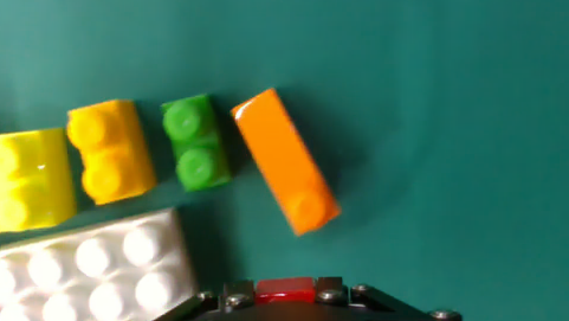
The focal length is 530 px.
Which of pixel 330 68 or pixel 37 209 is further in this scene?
pixel 330 68

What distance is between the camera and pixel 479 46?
37.7 centimetres

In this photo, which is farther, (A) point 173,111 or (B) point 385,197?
(B) point 385,197

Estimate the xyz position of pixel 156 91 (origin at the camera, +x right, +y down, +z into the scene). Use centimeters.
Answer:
(-9.1, -4.9, 38.1)

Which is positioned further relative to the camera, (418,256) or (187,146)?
(418,256)

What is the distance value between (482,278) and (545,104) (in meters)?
0.135

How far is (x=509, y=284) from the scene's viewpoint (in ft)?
1.302

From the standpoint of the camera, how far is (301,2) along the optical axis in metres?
0.373

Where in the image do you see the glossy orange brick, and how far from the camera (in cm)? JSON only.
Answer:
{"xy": [285, 159], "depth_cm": 35.0}

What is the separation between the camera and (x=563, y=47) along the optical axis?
0.377m

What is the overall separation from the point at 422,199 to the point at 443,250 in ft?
0.134

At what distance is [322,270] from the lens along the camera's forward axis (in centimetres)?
39.5

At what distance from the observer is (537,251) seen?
394 millimetres

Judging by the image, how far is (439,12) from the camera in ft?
1.227

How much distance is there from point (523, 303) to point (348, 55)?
0.225m

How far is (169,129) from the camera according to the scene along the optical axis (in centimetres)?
34.8

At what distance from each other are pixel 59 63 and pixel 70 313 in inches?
6.74

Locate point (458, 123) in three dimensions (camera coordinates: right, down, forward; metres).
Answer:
(0.125, -0.026, 0.383)
